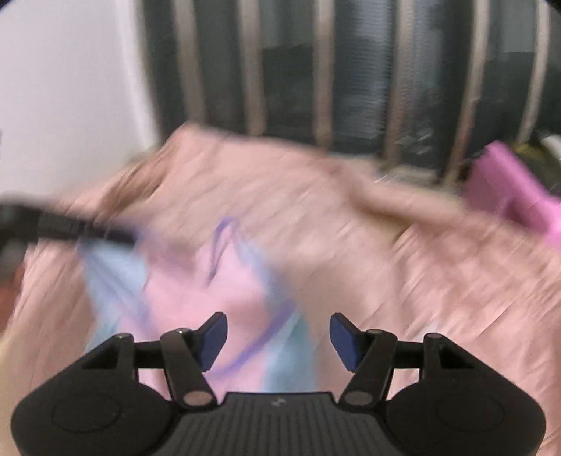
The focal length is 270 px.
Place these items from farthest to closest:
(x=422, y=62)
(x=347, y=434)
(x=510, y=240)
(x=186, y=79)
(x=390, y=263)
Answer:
1. (x=186, y=79)
2. (x=422, y=62)
3. (x=390, y=263)
4. (x=510, y=240)
5. (x=347, y=434)

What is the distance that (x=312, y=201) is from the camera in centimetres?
42.9

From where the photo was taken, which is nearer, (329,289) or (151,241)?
(329,289)

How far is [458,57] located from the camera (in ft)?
1.120

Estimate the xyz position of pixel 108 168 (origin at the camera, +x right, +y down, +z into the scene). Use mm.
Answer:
(-454, -169, 617)

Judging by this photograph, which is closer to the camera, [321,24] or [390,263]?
[390,263]

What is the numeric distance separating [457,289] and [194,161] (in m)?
0.480

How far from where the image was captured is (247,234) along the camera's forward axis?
378 millimetres

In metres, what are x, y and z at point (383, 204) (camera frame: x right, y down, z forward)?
(0.125, -0.031, 0.318)

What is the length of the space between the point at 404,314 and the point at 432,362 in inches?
8.37

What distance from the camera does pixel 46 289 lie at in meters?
0.286

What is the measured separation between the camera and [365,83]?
1.417 ft

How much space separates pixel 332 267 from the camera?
321mm

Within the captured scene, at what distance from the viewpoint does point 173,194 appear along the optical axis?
1.559ft

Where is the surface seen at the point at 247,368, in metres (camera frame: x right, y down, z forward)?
(-0.030, 0.129, 0.228)

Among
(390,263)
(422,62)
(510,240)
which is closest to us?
(510,240)

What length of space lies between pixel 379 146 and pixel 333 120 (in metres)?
0.105

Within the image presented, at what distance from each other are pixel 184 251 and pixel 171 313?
0.100 m

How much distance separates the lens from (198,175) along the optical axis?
50.0 cm

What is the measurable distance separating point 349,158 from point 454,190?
22.2 cm

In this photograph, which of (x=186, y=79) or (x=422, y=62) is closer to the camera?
(x=422, y=62)

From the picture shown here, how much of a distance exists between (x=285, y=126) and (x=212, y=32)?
0.840 ft

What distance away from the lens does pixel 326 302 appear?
283 mm
